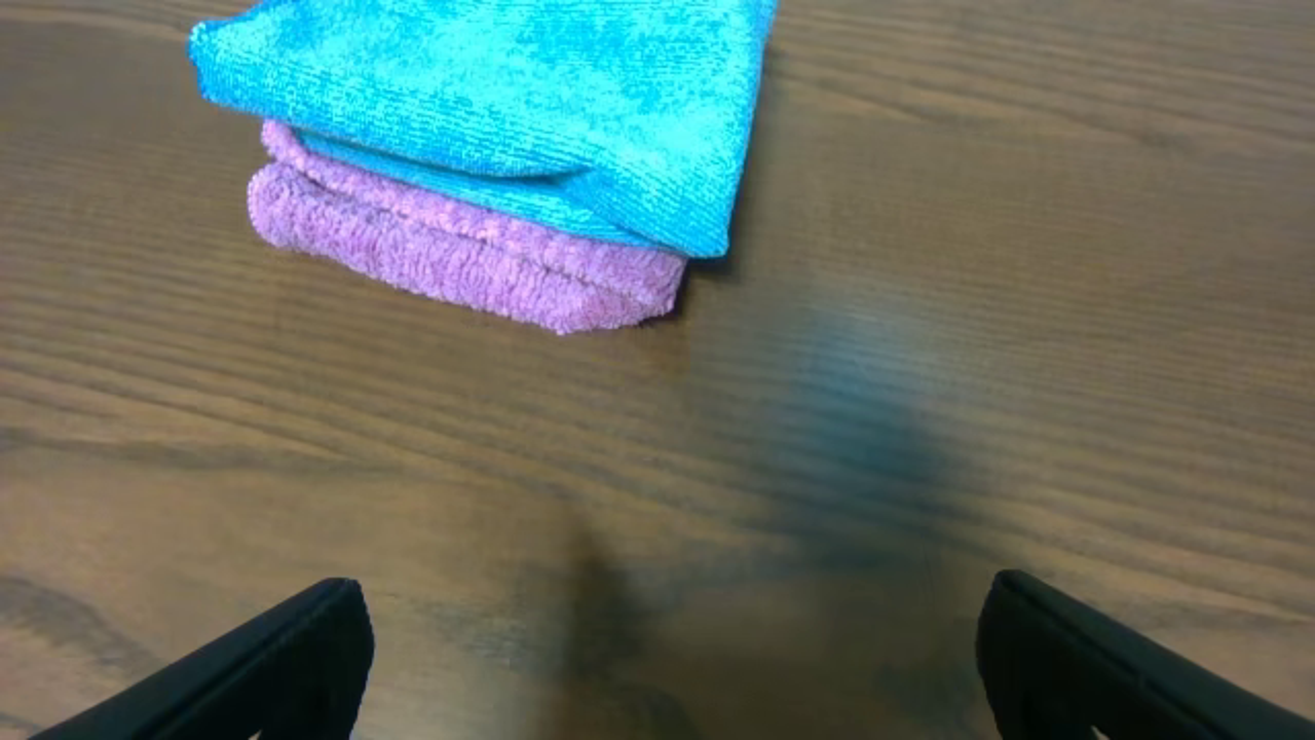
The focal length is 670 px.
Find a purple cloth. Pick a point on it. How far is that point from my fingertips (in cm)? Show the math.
Where the fingertips would meet: pixel (656, 607), depth ~ 9.5 cm
Purple cloth: pixel (448, 249), depth ~ 21.5 cm
Forward = object depth - fingertip depth = 21.5 - 9.5 = 12.0 cm
Right of the fingertips ~ -6.8 cm
Down from the fingertips ~ -7.3 cm
Straight-line distance = sqrt(forward**2 + right**2 + down**2) = sqrt(12.0**2 + (-6.8)**2 + (-7.3)**2) = 15.6 cm
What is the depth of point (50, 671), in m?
0.17
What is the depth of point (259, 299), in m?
0.23
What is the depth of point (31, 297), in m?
0.23
